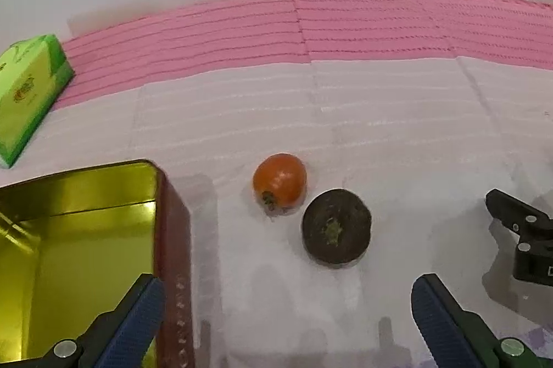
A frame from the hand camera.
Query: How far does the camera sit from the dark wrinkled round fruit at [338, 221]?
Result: About 6.9 inches.
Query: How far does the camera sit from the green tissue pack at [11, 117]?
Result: About 9.4 inches.
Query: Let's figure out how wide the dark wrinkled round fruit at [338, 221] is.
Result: Close to 1.5 inches.
